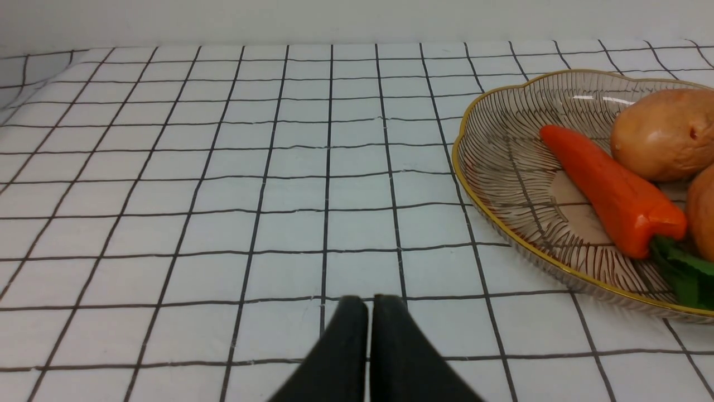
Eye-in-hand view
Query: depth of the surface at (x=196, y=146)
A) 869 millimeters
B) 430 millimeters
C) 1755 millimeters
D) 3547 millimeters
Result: B
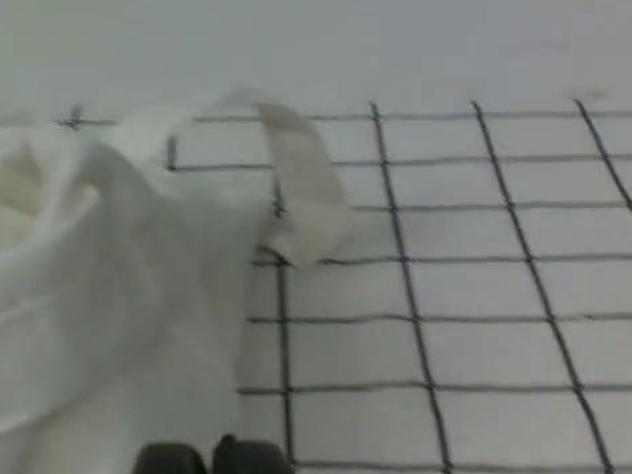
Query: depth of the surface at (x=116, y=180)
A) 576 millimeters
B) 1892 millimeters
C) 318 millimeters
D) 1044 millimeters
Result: C
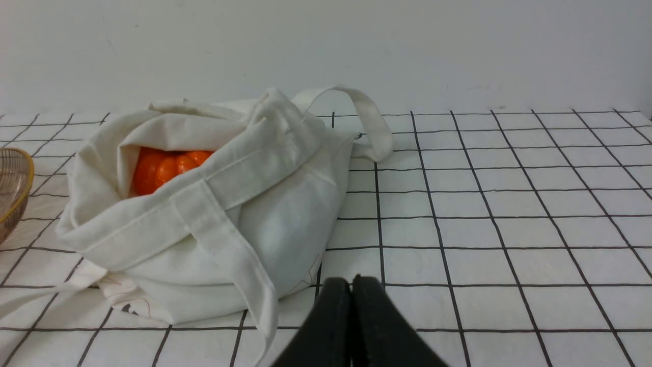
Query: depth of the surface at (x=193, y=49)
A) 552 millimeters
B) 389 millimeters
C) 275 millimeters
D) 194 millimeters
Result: A
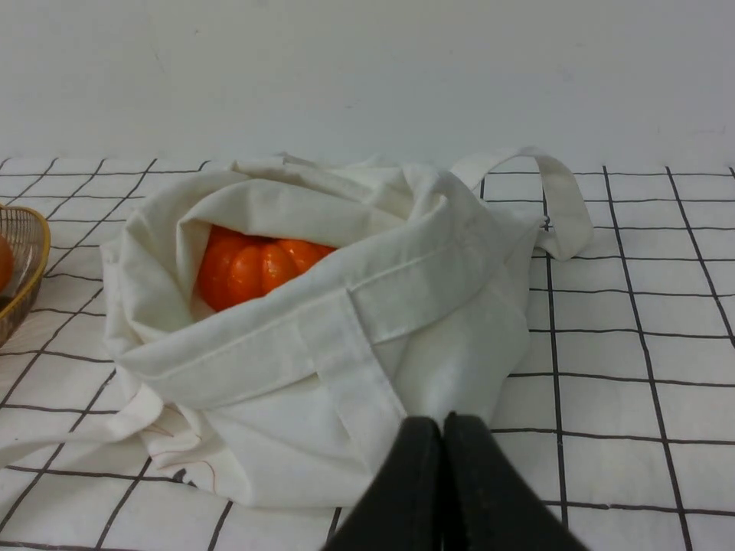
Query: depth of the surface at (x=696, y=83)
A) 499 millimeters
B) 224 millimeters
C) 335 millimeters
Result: A
